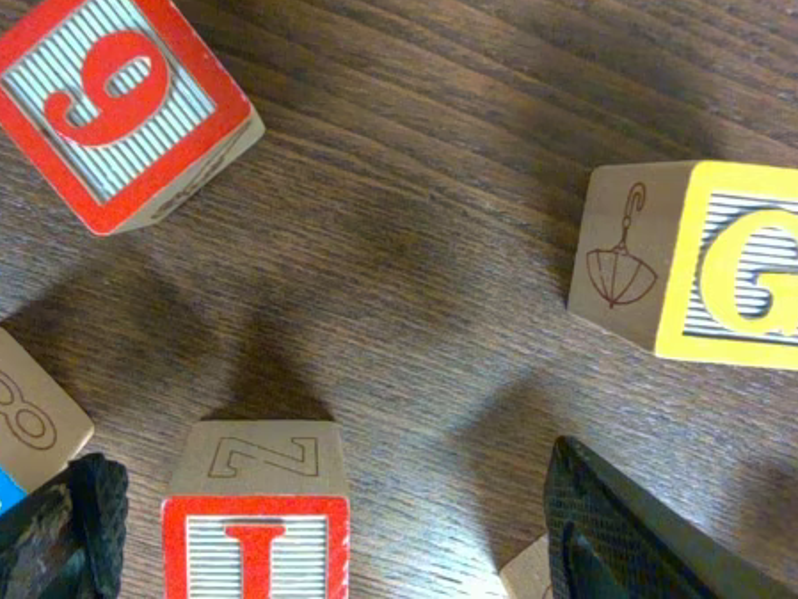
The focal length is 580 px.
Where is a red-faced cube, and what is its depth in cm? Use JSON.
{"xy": [103, 84], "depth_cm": 8.2}
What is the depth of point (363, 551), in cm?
12.5
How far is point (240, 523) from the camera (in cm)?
9.3
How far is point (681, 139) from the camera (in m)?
0.113
